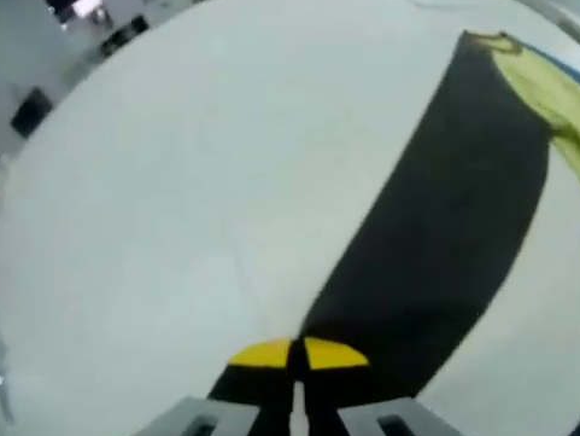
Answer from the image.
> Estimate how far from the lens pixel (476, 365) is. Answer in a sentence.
The estimated depth of pixel (476, 365) from the camera is 104 millimeters.
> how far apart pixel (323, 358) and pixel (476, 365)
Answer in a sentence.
The distance of pixel (323, 358) from pixel (476, 365) is about 107 millimeters.
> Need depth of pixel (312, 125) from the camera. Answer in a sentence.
From where the picture was taken, pixel (312, 125) is about 207 millimeters away.
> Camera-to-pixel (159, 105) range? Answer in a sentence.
The distance from the camera to pixel (159, 105) comes out to 287 millimeters.
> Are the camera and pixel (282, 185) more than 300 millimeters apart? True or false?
False
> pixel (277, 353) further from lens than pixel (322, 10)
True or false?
False
